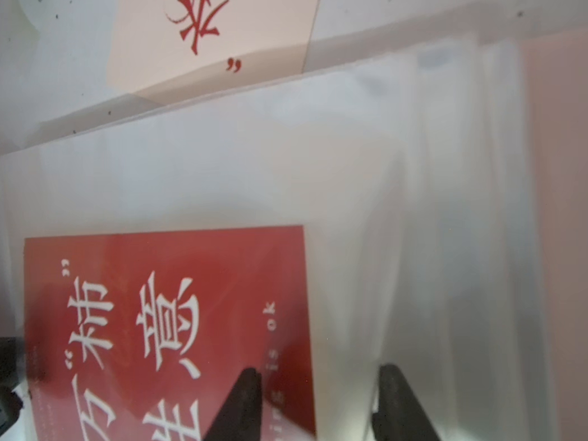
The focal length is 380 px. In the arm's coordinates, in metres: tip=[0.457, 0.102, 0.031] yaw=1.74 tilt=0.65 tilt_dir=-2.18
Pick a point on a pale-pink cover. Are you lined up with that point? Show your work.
Pale-pink cover: at (580, 224)
Going straight down, the gripper lands at: (337, 363)
Error right in the picture ~ 0.056 m
Error up in the picture ~ 0.039 m
Picture right, in the arm's axes = (cos(yaw), sin(yaw)) = (cos(1.74), sin(1.74)) = (-0.168, 0.986)
Picture up, in the arm's axes = (-sin(yaw), cos(yaw)) = (-0.986, -0.168)
Move = error right * picture right + error up * picture up = 0.056 * (-0.168, 0.986) + 0.039 * (-0.986, -0.168) = (-0.048, 0.049) m
Goal = tip + move = (0.457, 0.102) + (-0.048, 0.049) = (0.409, 0.151) m
Length of the move = sqrt((-0.048)**2 + 0.049**2) = 0.069 m
Lined up (within 0.02 m)? 0.069 >= 0.02, so no
